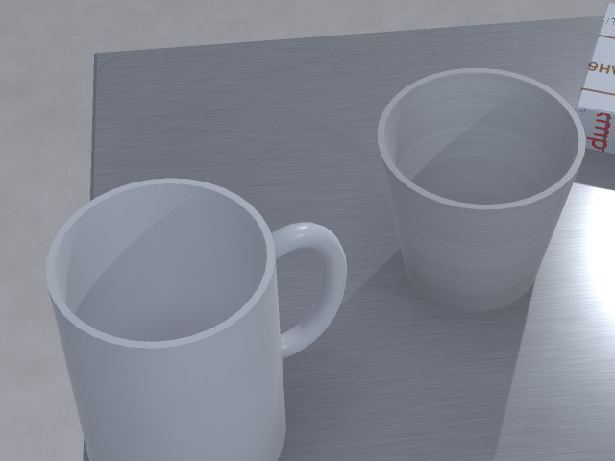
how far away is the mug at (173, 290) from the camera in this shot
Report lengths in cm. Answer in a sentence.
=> It's about 62.1 cm away.
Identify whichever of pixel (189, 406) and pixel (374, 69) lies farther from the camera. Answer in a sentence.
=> Pixel (374, 69) is deeper.
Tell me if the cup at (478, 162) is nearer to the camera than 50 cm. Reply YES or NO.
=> NO
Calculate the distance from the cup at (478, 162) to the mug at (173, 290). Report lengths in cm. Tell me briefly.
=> About 16.2 cm.
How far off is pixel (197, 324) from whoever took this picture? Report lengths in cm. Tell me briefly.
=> Close to 63.7 cm.
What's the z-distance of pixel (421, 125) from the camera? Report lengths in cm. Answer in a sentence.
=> That's 66.5 cm.
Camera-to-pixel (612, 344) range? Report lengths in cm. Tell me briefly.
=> Roughly 65.1 cm from the viewpoint.
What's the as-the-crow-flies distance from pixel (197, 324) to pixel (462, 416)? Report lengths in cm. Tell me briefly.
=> Roughly 12.1 cm.
